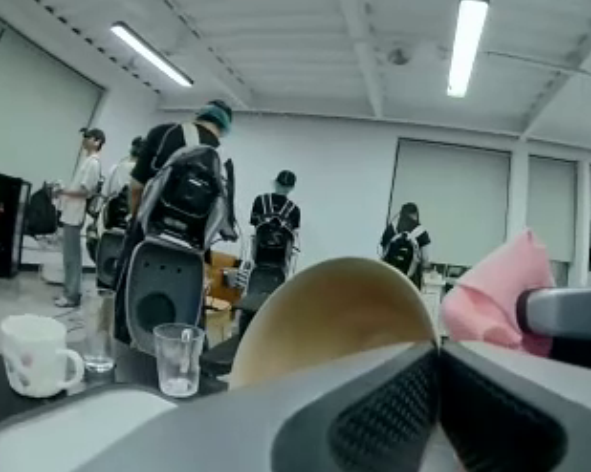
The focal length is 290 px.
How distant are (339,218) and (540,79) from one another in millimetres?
2956

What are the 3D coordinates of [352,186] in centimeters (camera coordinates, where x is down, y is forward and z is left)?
(-66.3, 381.7, -73.6)

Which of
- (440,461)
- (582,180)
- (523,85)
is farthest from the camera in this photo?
(582,180)

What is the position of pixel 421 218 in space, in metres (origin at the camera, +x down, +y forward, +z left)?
(-0.207, 3.496, -1.599)

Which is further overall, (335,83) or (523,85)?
(335,83)

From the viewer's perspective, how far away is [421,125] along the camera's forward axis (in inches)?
137.88

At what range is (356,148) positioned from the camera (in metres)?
3.834

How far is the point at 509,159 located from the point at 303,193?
292.6 cm

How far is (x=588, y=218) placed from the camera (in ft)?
7.981

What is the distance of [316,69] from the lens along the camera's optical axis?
3.151 m

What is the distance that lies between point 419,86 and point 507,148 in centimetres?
155.4

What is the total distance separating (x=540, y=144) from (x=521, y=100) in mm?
955

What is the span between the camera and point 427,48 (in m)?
1.855

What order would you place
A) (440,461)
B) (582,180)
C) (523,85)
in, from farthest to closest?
(582,180) → (523,85) → (440,461)

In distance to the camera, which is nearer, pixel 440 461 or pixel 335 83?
pixel 440 461

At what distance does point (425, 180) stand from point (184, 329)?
3600 mm

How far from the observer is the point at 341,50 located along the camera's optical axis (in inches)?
104.21

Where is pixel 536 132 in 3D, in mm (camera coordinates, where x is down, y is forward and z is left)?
(-1335, 2627, -2970)

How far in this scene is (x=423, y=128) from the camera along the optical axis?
3492 millimetres

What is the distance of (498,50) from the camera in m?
1.786

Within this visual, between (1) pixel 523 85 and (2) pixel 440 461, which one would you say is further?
(1) pixel 523 85

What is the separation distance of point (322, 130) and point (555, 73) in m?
3.093

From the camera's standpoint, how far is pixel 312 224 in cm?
396.5
